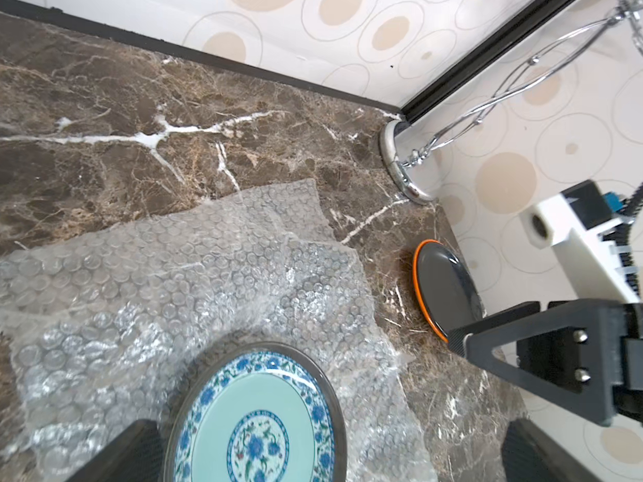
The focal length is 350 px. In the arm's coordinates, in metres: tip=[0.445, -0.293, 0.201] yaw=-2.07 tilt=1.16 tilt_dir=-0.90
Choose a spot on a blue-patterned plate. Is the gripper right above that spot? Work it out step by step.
Blue-patterned plate: at (252, 478)
Going straight down, the gripper lands at: (130, 453)
Offset right in the image ≈ 0.089 m
Offset up in the image ≈ -0.014 m
Image right, in the arm's axes = (cos(yaw), sin(yaw)) = (cos(-2.07), sin(-2.07)) = (-0.479, -0.878)
Image up, in the arm's axes = (-sin(yaw), cos(yaw)) = (0.878, -0.479)
Move = offset right × image right + offset up × image up = 0.089 × (-0.479, -0.878) + (-0.014) × (0.878, -0.479) = (-0.055, -0.071) m
New position = tip + move = (0.445, -0.293) + (-0.055, -0.071) = (0.390, -0.364) m
Length of the move = √((-0.055)² + (-0.071)²) = 0.090 m
Lined up (within 0.02 m)? 0.090 ≥ 0.02, so no
